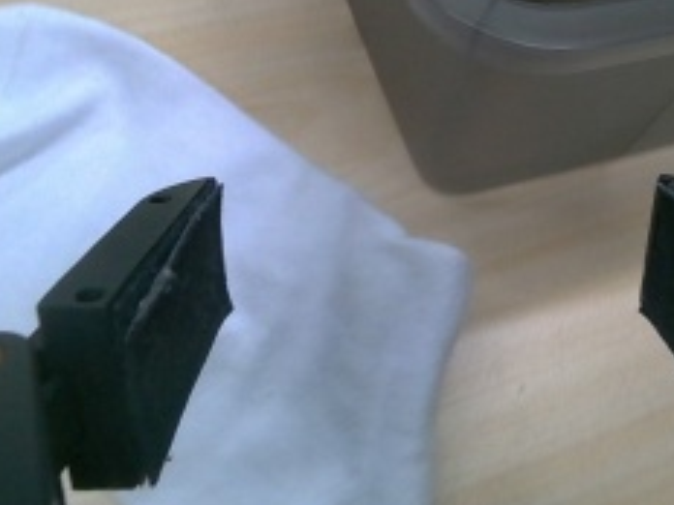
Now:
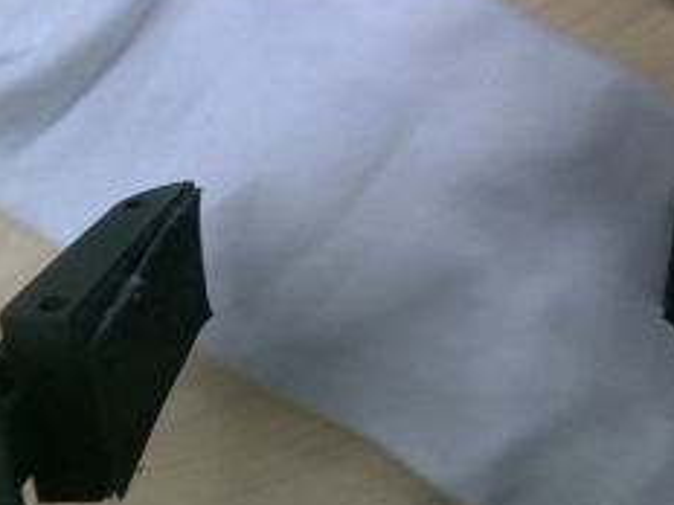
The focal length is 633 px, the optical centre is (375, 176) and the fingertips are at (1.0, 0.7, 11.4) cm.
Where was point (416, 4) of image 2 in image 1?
[244, 154]
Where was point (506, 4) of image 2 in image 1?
[319, 170]
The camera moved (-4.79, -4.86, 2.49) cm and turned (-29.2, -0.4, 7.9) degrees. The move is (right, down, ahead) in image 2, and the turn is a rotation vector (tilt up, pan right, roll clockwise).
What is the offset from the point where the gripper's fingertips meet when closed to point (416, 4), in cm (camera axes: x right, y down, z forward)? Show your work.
In image 1: (244, 154)
Lens distortion: small
Corrected for the turn = (244, 154) rotated by (29.2, 0.4, -7.9) degrees = (201, -183)
Disparity in x = 201 − 416 = -215 px
Pixels from centre = 201 − 375 = -174 px
Depth = (focal length × move right − pixels from centre × move ahead) ÷ disparity = (633 × (-4.79) − (-174) × 2.49) ÷ (-215) = (-3032.07 − (-433.26)) ÷ (-215) = -2598.81 ÷ (-215) = 12.1 cm
Right of the camera = (x − centre x) × depth ÷ focal length = (416 − 375) × 12.1 ÷ 633 = 0.8 cm
Down from the camera = (y − centre y) × depth ÷ focal length = (4 − 176) × 12.1 ÷ 633 = -3.3 cm
From the fingertips = (right, down, depth) − fingertips = (0.8, -3.3, 12.1) − (1.0, 0.7, 11.4) = (-0.2, -4.0, 0.7) cm
Between the fingers? no
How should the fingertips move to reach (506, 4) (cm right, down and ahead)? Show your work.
In image 1: (319, 170)
Lens distortion: small
Corrected for the turn = (319, 170) rotated by (29.2, 0.4, -7.9) degrees = (290, -175)
Disparity in x = 290 − 506 = -216 px
Pixels from centre = 290 − 375 = -85 px
Depth = (focal length × move right − pixels from centre × move ahead) ÷ disparity = (633 × (-4.79) − (-85) × 2.49) ÷ (-216) = (-3032.07 − (-211.65)) ÷ (-216) = -2820.42 ÷ (-216) = 13.1 cm
Right of the camera = (x − centre x) × depth ÷ focal length = (506 − 375) × 13.1 ÷ 633 = 2.7 cm
Down from the camera = (y − centre y) × depth ÷ focal length = (4 − 176) × 13.1 ÷ 633 = -3.6 cm
From the fingertips = (right, down, depth) − fingertips = (2.7, -3.6, 13.1) − (1.0, 0.7, 11.4) = (1.7, -4.3, 1.7) cm
Between the fingers? no
